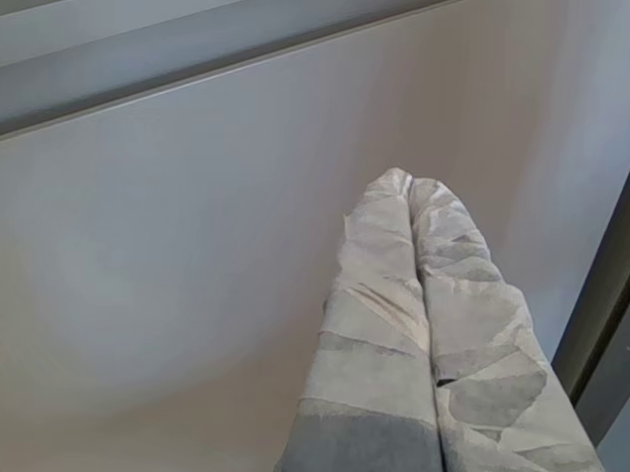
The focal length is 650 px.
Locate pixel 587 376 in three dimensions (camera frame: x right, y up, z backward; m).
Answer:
(0.346, -0.178, -0.810)

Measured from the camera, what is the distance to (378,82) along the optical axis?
34.6 centimetres

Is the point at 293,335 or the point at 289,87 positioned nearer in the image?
the point at 289,87

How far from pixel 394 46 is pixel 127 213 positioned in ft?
0.519

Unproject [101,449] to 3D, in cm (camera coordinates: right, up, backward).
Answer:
(-14.0, -14.1, -44.0)

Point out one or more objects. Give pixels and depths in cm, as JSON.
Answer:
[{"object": "cabinet door", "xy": [114, 285], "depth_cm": 34.9}]

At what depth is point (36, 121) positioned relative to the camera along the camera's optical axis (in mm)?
276

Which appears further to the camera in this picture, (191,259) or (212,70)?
(191,259)

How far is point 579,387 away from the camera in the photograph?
32.55 inches

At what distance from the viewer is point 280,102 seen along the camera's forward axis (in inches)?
12.72

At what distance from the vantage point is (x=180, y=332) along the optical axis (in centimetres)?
40.0

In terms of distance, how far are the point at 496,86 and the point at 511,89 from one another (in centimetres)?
1.5

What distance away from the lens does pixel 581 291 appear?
0.696 metres

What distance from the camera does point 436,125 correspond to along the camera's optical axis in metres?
0.391

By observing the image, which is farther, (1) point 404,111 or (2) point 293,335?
(2) point 293,335

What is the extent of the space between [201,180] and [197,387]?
6.93 inches

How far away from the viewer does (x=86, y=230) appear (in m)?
0.317

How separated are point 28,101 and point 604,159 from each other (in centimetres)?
44.0
